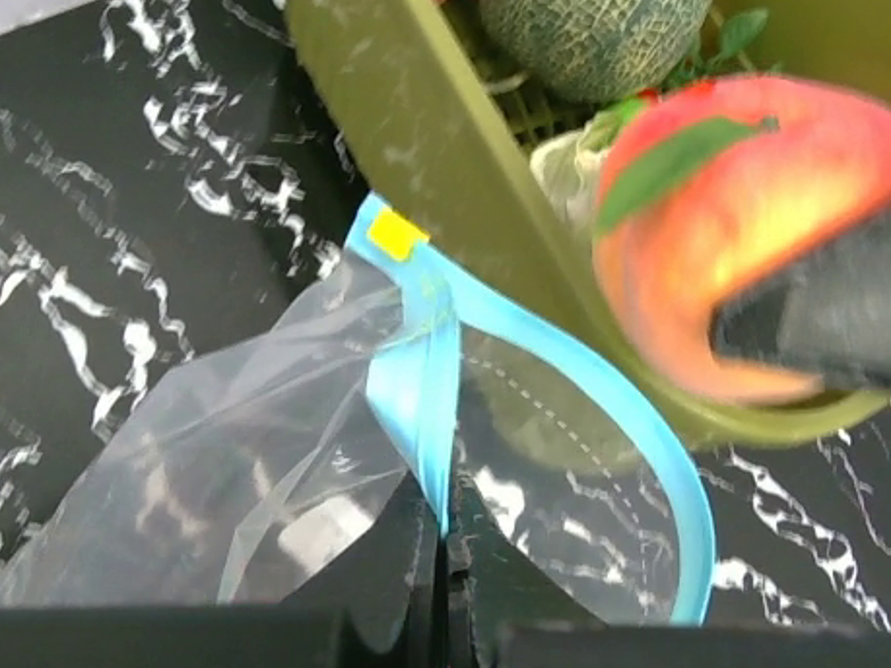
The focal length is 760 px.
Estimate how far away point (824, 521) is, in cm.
44.8
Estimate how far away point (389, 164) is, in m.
0.353
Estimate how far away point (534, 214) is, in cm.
25.0
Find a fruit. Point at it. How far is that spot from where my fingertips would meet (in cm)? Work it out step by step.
Where the fingertips would meet: at (445, 496), depth ≈ 14.9 cm
Fruit: at (837, 158), depth ≈ 14.6 cm
Ahead = object depth − fingertip depth = 14.6 − 14.9 = -0.3 cm
Right of the fingertips ≈ 7.6 cm
Down from the fingertips ≈ -6.6 cm
Straight-line distance = √(ahead² + right² + down²) = √((-0.3)² + 7.6² + (-6.6)²) = 10.1 cm
